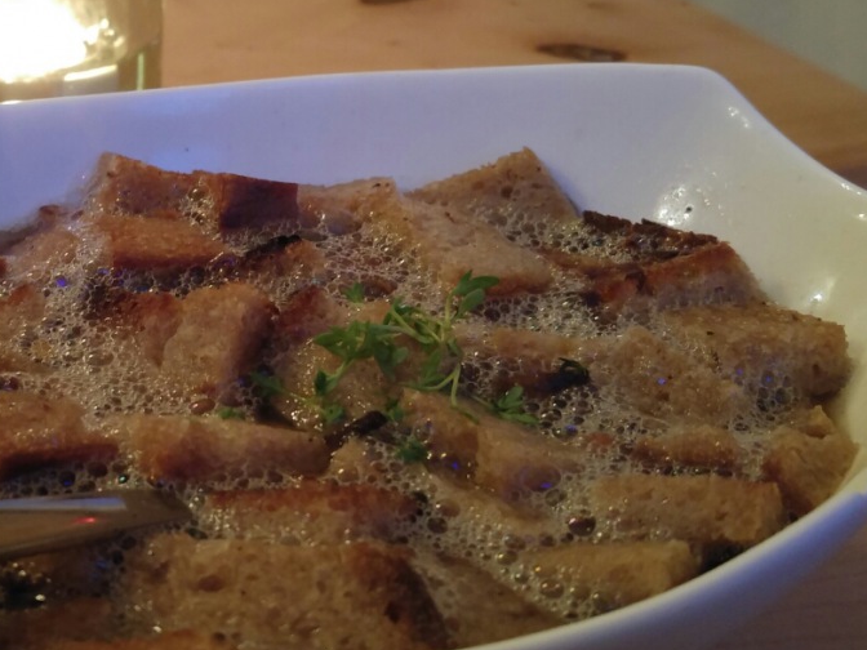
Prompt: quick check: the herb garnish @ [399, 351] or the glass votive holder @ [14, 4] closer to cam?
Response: herb garnish

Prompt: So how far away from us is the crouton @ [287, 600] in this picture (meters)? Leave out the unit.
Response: 0.25

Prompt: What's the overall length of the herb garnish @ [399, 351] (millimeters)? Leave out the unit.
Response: 40

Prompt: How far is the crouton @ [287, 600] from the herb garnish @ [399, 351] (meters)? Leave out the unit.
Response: 0.05

